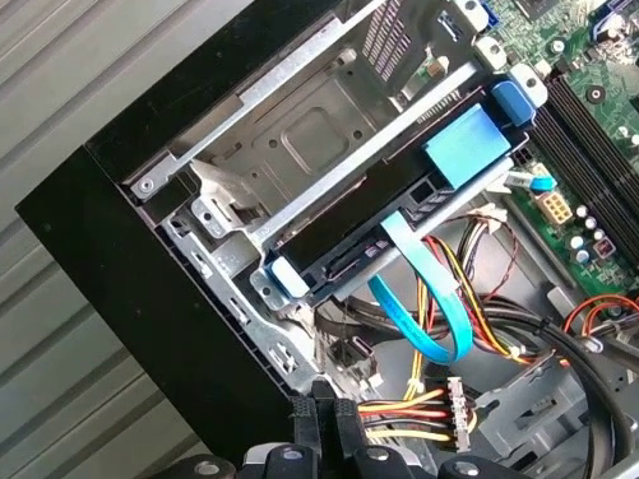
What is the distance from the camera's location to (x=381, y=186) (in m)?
0.19

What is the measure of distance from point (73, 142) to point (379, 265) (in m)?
0.26

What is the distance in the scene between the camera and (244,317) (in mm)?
181

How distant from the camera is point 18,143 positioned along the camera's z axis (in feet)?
1.12

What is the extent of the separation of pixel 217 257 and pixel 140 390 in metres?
0.21

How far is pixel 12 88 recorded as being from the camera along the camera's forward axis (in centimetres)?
33.9

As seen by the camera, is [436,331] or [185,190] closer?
[185,190]

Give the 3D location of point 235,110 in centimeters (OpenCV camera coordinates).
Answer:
(-3.0, -4.6, 17.6)

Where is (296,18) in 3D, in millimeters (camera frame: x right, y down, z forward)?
(-8, -75, 167)

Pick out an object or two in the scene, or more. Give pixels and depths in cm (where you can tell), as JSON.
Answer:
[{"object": "blue ribbon cable", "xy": [444, 294]}, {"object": "coloured power wires", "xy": [410, 404]}, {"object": "disk", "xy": [397, 200], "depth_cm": 19.2}]

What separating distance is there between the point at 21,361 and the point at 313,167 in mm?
253

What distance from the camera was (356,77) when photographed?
0.33m

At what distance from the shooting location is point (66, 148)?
1.126 feet

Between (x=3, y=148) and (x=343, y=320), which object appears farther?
(x=3, y=148)

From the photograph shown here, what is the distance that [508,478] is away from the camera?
10.4 centimetres

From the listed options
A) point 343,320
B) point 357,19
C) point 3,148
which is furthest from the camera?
point 3,148

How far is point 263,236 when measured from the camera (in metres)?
0.19

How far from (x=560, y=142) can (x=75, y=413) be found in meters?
0.38
